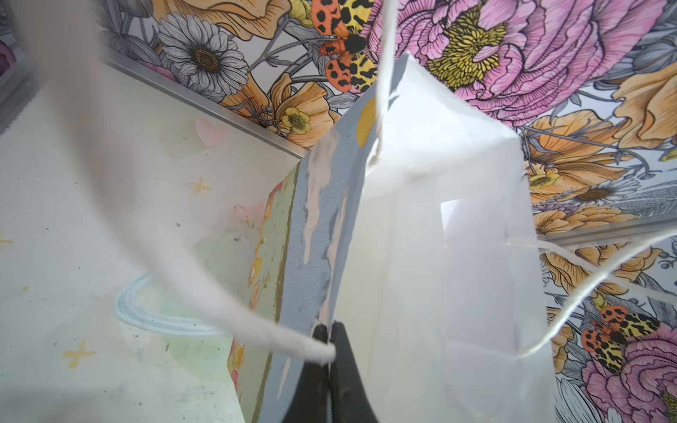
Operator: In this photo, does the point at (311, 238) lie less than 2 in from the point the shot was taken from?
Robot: No.
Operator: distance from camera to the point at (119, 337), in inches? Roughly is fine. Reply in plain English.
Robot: The camera is separated from the point at (119, 337) by 11 in.
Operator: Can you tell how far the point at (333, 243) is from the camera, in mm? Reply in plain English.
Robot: The point at (333, 243) appears at a camera distance of 104 mm.
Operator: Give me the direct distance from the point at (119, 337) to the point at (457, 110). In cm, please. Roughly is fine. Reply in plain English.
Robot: The segment joining the point at (119, 337) and the point at (457, 110) has a length of 40 cm.
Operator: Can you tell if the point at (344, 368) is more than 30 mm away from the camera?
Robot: Yes.
